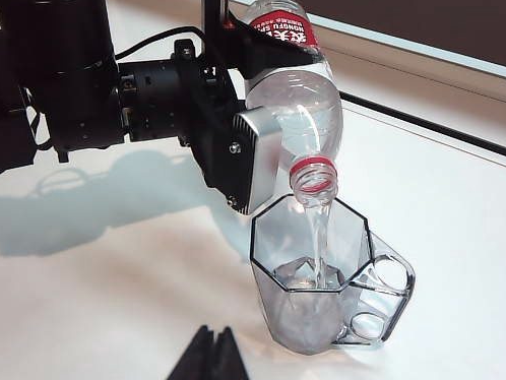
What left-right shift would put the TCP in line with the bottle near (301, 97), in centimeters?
right: 3.1 cm
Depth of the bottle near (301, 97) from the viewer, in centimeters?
30.7 cm
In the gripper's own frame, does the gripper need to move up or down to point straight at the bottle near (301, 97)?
down
